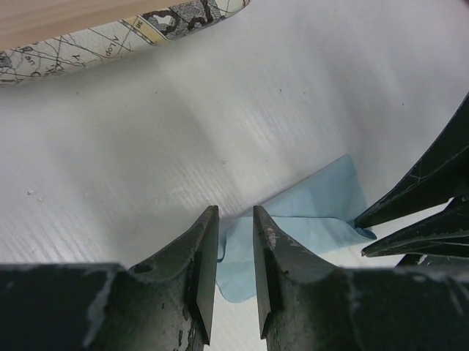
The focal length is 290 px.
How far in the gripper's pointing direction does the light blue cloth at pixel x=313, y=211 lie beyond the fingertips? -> Approx. 3.1 centimetres
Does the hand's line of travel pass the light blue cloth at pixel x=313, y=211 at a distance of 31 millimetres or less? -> No
